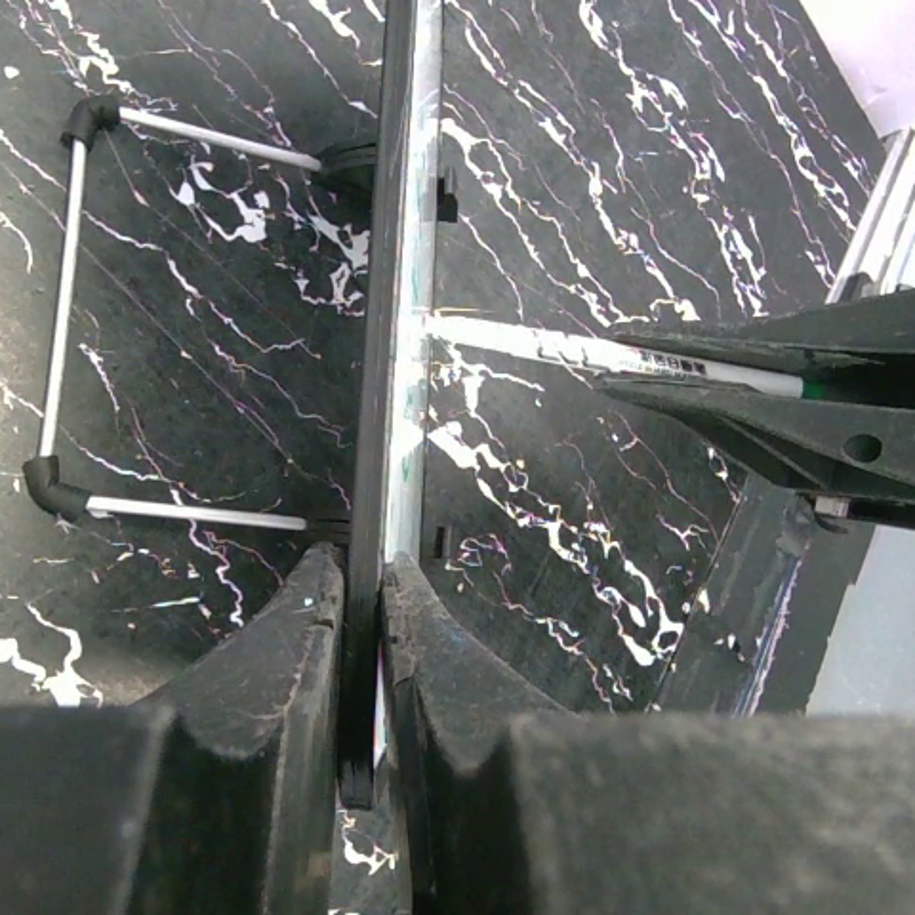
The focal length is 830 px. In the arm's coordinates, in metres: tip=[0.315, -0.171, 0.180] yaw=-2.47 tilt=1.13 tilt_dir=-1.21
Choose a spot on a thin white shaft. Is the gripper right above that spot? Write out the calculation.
Thin white shaft: pixel (81, 151)
Going straight down, the gripper lands at: (97, 580)
Error right in the picture: about -0.016 m
Error up in the picture: about 0.158 m
Picture right, in the arm's axes = (cos(yaw), sin(yaw)) = (cos(-2.47), sin(-2.47)) = (-0.783, -0.622)
Picture up, in the arm's axes = (-sin(yaw), cos(yaw)) = (0.622, -0.783)
Move = error right * picture right + error up * picture up = -0.016 * (-0.783, -0.622) + 0.158 * (0.622, -0.783) = (0.111, -0.114) m
Target = tip + move = (0.315, -0.171) + (0.111, -0.114) = (0.426, -0.285) m
Length of the move = sqrt(0.111^2 + (-0.114)^2) = 0.159 m
Lined up (within 0.02 m)? 0.159 >= 0.02, so no
